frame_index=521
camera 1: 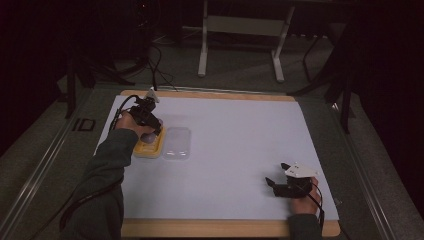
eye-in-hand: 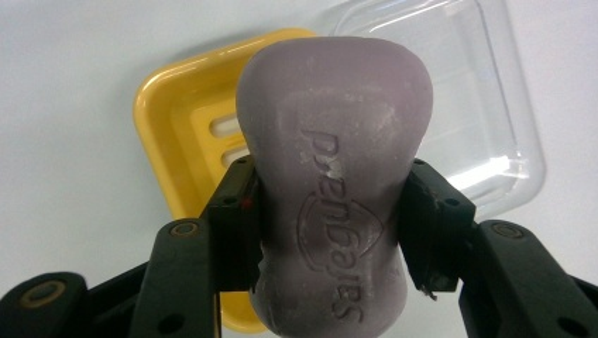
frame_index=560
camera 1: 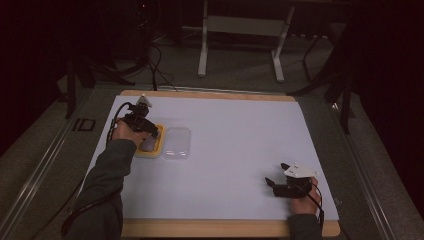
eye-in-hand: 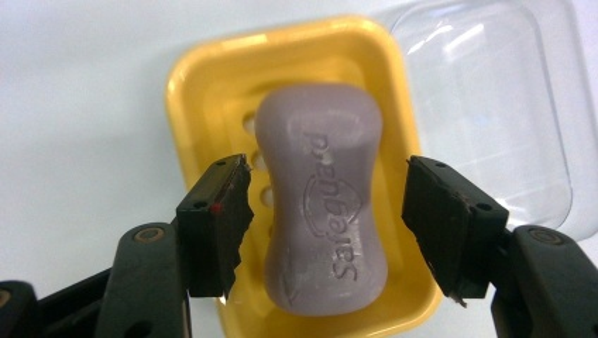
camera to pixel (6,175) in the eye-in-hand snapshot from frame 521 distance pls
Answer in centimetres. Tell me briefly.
16.0 cm.
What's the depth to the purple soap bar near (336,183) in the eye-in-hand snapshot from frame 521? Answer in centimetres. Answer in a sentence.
That's 7.8 cm.
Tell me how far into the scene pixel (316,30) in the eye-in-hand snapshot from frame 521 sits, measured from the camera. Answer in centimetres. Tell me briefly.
16.3 cm from the camera.
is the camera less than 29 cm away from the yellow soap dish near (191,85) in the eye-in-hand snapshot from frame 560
yes
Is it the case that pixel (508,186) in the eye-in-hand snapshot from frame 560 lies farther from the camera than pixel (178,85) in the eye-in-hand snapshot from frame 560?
yes
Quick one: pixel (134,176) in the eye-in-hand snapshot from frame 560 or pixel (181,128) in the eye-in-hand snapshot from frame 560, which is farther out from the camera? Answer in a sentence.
It's pixel (134,176) in the eye-in-hand snapshot from frame 560.
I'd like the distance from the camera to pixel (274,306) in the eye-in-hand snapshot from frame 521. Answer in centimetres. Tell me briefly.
Close to 8.8 cm.
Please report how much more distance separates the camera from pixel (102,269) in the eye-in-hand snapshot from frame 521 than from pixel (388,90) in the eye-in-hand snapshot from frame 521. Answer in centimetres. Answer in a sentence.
The gap is 9.6 cm.
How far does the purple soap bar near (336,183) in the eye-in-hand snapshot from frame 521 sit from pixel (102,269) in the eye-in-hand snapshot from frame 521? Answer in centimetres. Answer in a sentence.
My estimate is 16.0 cm.
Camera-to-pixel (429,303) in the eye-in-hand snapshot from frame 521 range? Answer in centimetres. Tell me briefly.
Roughly 19.4 cm from the viewpoint.
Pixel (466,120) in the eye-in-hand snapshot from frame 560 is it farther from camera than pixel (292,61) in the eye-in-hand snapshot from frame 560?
yes
